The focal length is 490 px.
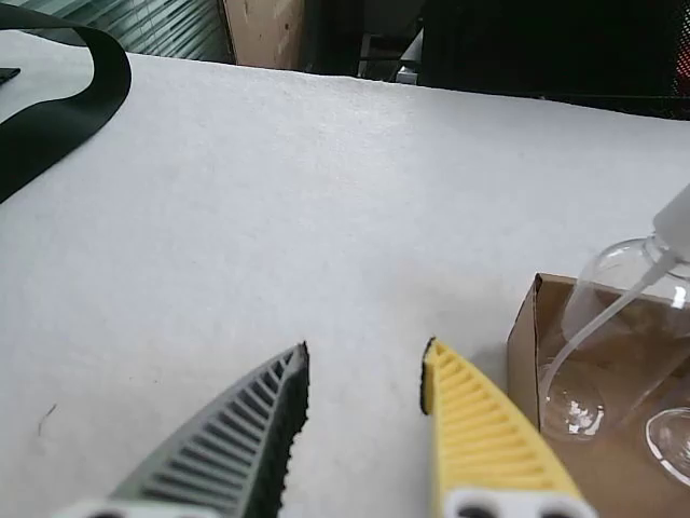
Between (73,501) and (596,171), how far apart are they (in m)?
0.40

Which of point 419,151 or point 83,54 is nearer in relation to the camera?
point 419,151

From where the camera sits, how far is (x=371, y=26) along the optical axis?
1.64 meters

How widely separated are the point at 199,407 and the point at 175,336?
0.156 ft

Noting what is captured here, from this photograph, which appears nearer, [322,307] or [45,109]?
[322,307]

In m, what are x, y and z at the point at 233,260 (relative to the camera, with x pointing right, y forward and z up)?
(-0.071, 0.310, 0.000)

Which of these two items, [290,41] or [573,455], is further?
[290,41]

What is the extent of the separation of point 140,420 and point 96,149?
24.4cm

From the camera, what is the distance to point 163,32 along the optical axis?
34.95 inches

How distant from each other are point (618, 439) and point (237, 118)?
1.186ft

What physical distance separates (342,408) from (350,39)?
5.415 ft

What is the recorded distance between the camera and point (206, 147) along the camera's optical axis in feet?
1.29

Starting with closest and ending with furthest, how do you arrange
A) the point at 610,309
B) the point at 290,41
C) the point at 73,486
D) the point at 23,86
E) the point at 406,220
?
the point at 610,309 → the point at 73,486 → the point at 406,220 → the point at 23,86 → the point at 290,41

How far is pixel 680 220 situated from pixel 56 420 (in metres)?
0.27

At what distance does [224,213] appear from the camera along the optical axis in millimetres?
341

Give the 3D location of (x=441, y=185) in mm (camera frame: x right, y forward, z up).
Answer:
(73, 368, 57)

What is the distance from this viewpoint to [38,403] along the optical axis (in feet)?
0.79

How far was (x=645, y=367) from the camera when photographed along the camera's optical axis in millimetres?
185

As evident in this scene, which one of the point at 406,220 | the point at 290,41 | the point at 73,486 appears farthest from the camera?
the point at 290,41

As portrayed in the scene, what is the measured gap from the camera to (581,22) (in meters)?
0.52

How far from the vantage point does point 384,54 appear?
1.69 m

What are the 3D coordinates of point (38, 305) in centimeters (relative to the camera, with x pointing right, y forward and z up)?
(-17.7, 28.2, -2.6)

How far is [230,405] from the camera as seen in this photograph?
0.10m
